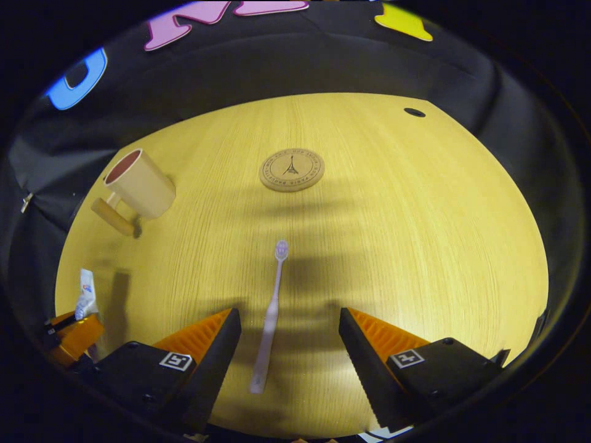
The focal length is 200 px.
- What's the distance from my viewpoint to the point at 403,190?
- Approx. 0.230 m
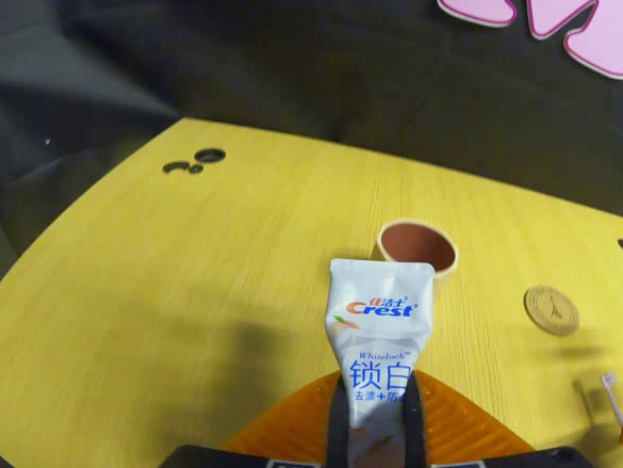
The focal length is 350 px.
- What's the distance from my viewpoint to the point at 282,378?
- Approx. 0.265 m
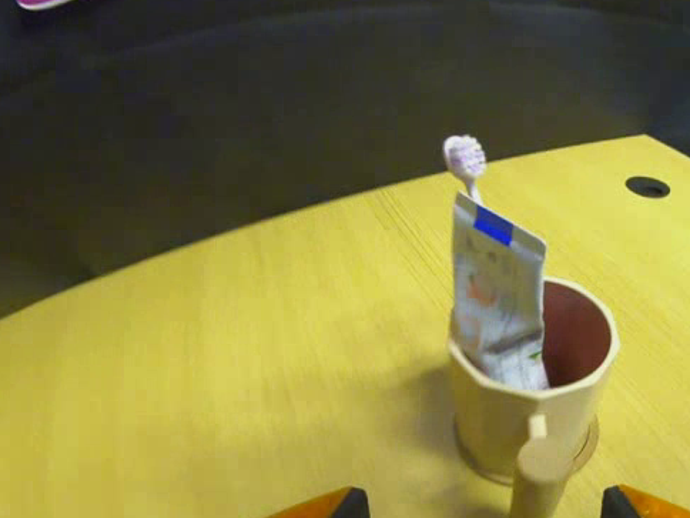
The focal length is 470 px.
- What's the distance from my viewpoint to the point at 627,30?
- Approx. 0.379 m
